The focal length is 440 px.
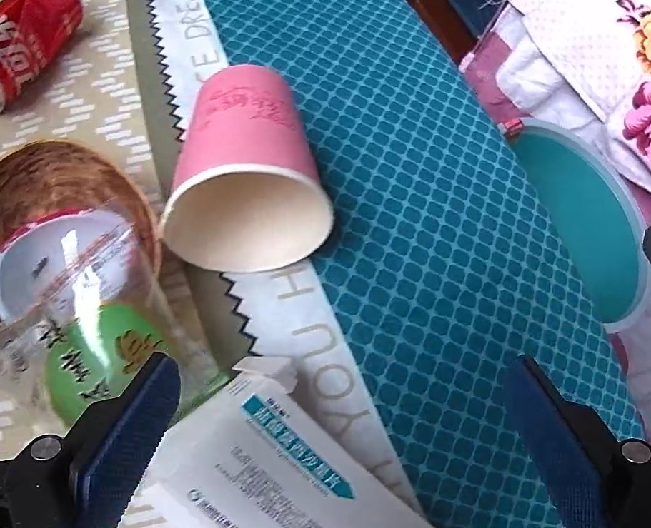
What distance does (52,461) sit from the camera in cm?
6.6

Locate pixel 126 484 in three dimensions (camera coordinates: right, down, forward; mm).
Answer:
(-43, 47, 79)

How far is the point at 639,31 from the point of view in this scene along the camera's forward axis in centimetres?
39.8

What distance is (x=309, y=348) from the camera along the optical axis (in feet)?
0.667

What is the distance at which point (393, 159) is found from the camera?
0.265 metres

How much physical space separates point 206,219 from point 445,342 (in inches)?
5.26

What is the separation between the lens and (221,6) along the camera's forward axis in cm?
28.9

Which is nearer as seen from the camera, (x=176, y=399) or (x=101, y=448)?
(x=101, y=448)

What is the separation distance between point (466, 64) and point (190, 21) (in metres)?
0.592

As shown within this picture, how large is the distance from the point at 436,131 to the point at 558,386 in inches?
7.26

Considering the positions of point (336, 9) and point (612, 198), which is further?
point (612, 198)

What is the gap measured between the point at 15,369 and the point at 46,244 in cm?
7.5

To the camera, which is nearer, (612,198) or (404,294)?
(404,294)

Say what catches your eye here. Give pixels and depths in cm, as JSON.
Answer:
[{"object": "green label", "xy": [87, 329], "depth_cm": 12.8}, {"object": "brown woven coaster", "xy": [16, 193], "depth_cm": 17.3}, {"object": "white medicine box", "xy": [300, 501], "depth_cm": 15.0}, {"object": "tipped pink paper cup", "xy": [244, 178], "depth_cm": 16.5}, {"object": "crushed red can", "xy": [18, 39], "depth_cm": 18.7}]

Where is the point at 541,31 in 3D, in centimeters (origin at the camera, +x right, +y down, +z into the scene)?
(30.1, -32.3, 49.9)

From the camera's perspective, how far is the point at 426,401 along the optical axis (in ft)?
0.678

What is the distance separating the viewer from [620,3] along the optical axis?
0.414m

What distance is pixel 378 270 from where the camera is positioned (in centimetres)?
22.9
